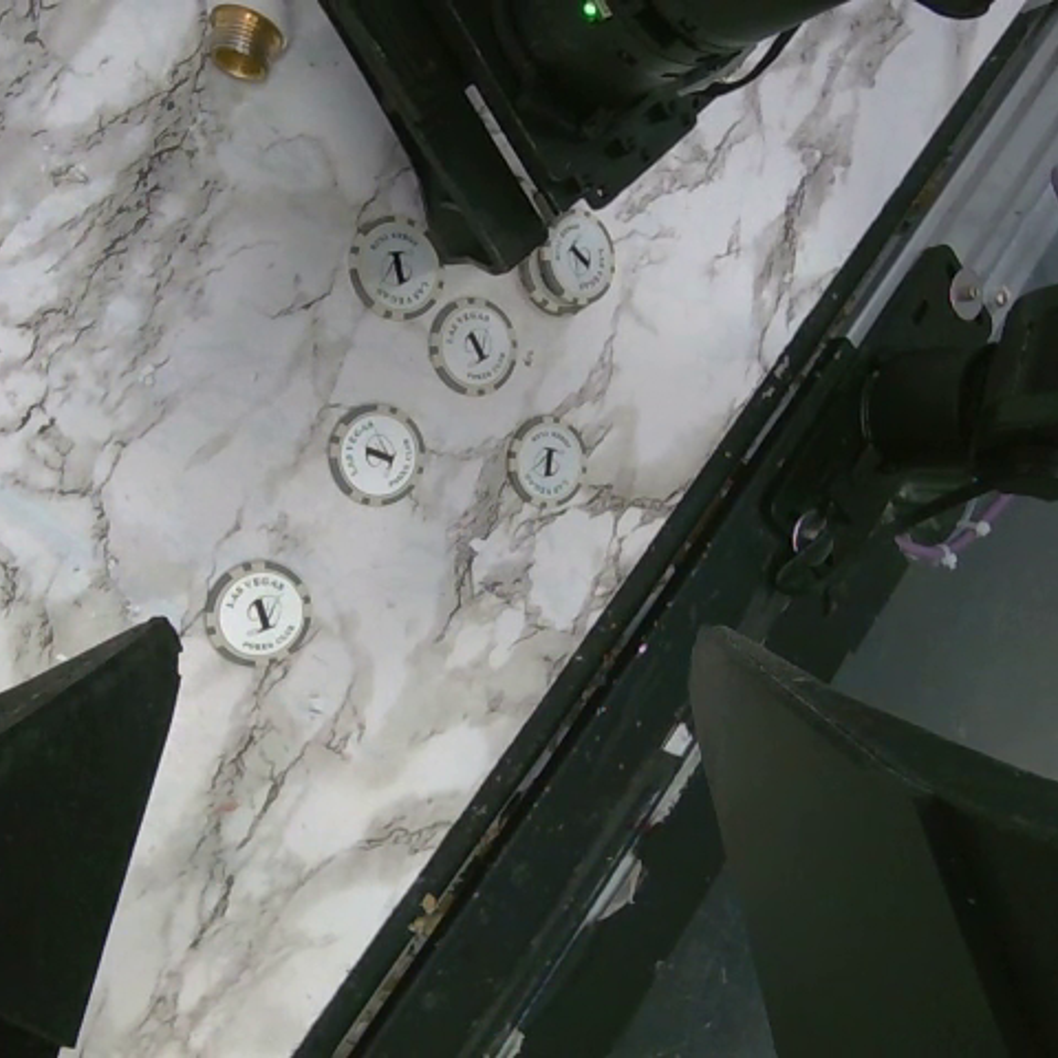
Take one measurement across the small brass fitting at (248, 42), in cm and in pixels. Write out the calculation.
Actual size ≈ 2.4 cm
Edges: (210, 40), (283, 45)
Apparent size = √((283 - 210)² + (45 - 40)²) = 73 px
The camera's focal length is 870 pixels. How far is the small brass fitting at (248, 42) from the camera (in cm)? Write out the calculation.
Distance from the camera = focal length · actual size / apparent size = 870 · 2.4 / 73 = 28.6 cm
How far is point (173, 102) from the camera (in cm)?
29.7
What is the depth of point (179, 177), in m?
0.301
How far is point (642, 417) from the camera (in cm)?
40.5
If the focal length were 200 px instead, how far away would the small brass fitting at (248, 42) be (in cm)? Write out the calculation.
Distance from the camera = focal length · actual size / apparent size = 200 · 2.4 / 73 = 6.6 cm
